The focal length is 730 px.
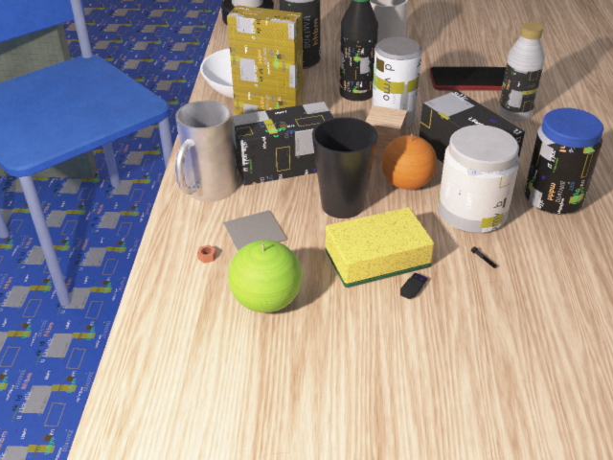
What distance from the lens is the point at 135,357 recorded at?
29.63 inches

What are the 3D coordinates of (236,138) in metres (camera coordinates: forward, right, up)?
(0.963, -0.092, 0.120)

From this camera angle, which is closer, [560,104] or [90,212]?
[560,104]

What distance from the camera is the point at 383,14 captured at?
3.777ft

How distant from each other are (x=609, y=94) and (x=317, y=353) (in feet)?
2.331

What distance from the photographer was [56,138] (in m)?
1.792

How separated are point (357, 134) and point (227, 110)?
16.5 centimetres

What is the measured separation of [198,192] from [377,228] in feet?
0.807

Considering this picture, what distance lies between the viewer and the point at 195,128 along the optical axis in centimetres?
87.8

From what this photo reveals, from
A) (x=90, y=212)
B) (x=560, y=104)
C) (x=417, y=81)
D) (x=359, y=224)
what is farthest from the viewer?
(x=90, y=212)

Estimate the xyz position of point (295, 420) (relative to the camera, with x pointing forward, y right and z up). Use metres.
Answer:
(0.692, -0.010, -0.180)

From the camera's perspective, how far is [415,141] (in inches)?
36.73

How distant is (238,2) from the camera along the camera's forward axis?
4.330ft

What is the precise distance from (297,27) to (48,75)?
128.8 cm

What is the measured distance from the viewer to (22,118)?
1863 millimetres

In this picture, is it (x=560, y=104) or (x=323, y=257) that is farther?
(x=560, y=104)

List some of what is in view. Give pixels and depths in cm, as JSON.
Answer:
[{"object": "nut", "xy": [208, 251], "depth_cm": 87.0}, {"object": "jar", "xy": [478, 178], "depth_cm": 83.7}, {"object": "mug", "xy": [206, 151], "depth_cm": 89.9}, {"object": "sponge", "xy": [378, 246], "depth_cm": 82.0}]

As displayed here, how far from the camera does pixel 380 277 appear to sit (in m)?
0.832
